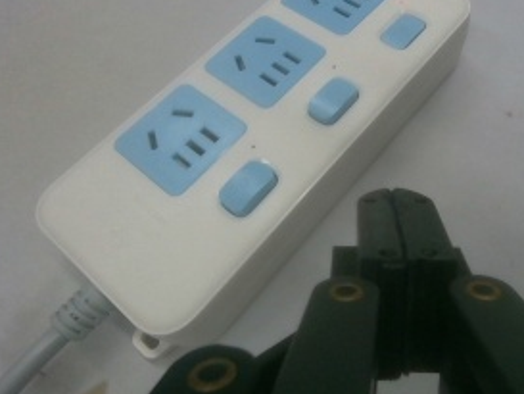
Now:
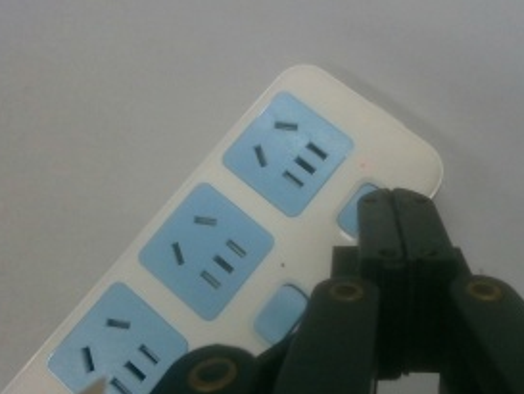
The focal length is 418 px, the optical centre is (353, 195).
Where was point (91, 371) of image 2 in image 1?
[155, 149]
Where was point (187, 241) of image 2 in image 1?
[248, 54]
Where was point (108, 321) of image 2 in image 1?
[173, 112]
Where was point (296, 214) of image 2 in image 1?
[345, 33]
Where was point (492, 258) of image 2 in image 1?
[519, 106]
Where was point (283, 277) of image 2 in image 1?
[334, 75]
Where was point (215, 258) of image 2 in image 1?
[273, 65]
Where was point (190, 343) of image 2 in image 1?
[248, 127]
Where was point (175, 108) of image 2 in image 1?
[232, 8]
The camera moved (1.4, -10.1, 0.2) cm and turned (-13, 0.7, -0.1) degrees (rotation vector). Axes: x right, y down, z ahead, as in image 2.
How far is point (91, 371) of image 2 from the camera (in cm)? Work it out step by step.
Same point in image 1: (155, 149)
Lens distortion: small
With the camera's turn undone = (155, 149) rotated by (13, -0.7, 0.1) degrees = (138, 48)
Disparity in y = 48 − 371 = -323 px
Pixels from centre = 48 − 195 = -147 px
Depth = (focal length × move down − pixels from centre × move ahead) ÷ disparity = (418 × (-10.1) − (-147) × 0.2) ÷ (-323) = (-4221.8 − (-29.4)) ÷ (-323) = -4192.4 ÷ (-323) = 13.0 cm
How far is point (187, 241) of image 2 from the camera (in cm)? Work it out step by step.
Same point in image 1: (248, 54)
Lens distortion: small
With the camera's turn undone = (248, 54) rotated by (13, -0.7, 0.1) degrees = (231, -64)
Disparity in y = -64 − 241 = -305 px
Pixels from centre = -64 − 195 = -259 px
Depth = (focal length × move down − pixels from centre × move ahead) ÷ disparity = (418 × (-10.1) − (-259) × 0.2) ÷ (-305) = (-4221.8 − (-51.8)) ÷ (-305) = -4170 ÷ (-305) = 13.7 cm
